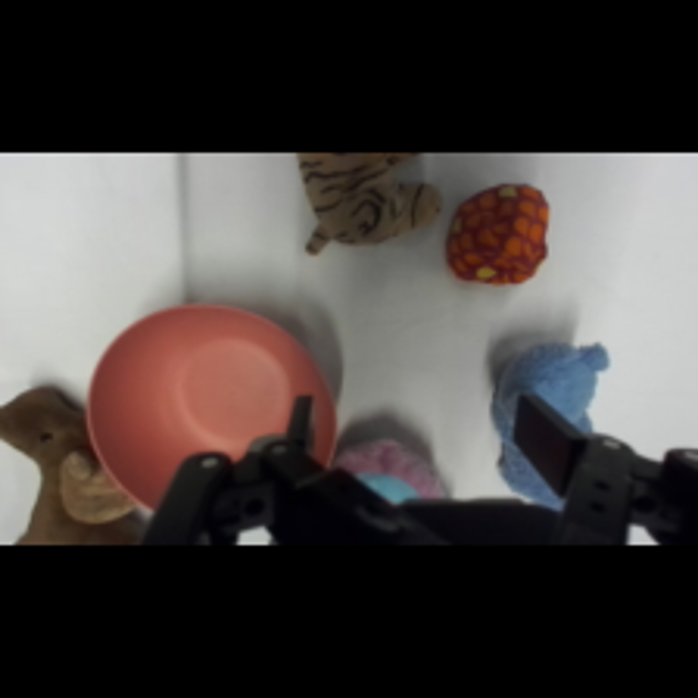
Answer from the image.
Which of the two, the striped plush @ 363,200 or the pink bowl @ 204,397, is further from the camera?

The pink bowl.

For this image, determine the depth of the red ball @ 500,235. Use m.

About 0.242 metres.

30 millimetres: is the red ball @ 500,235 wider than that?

Yes.

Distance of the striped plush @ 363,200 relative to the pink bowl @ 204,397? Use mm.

About 207 millimetres.

